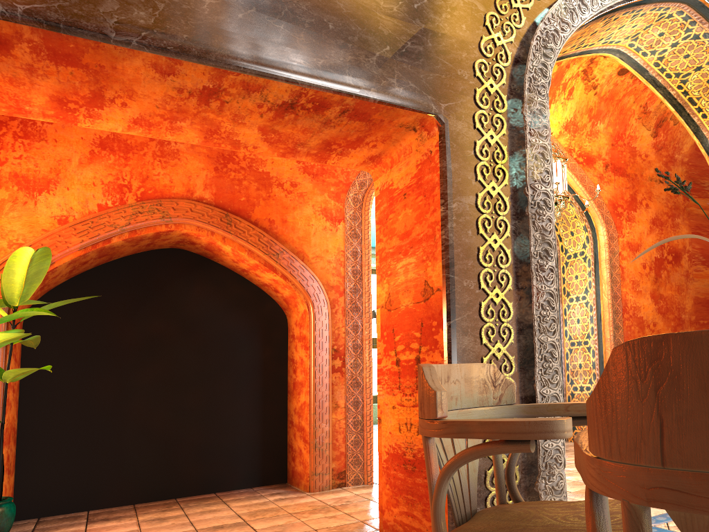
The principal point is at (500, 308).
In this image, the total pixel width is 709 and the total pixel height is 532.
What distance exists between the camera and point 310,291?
6.24 meters

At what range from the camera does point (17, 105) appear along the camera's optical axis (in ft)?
10.6

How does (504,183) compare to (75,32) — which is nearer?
(75,32)

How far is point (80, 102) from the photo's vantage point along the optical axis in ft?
10.6

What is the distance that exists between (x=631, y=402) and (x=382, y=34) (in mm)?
3329

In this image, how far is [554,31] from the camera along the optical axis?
13.5 feet

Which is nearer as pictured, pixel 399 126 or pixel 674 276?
pixel 399 126

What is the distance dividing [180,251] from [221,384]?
1.51 meters

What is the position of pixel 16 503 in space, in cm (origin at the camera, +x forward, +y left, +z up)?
(539, 436, -179)

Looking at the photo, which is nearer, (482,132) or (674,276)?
(482,132)

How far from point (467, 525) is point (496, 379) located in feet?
1.90

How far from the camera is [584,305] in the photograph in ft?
29.4

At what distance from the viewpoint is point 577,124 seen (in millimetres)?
8511

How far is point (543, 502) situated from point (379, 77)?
2.59 meters

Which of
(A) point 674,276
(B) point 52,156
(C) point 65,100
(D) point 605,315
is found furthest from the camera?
(A) point 674,276

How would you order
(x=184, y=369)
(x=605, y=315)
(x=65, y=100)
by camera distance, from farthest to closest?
(x=605, y=315)
(x=184, y=369)
(x=65, y=100)

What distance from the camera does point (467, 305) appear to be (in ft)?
11.8

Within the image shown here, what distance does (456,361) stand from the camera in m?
3.51

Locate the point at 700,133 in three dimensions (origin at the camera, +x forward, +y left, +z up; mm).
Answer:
(6754, -2298, 2003)

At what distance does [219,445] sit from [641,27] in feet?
19.8

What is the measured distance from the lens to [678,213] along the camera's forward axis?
978 cm

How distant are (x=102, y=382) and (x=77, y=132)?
238 centimetres

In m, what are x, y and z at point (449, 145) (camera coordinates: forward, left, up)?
(3.64, 0.31, 1.00)
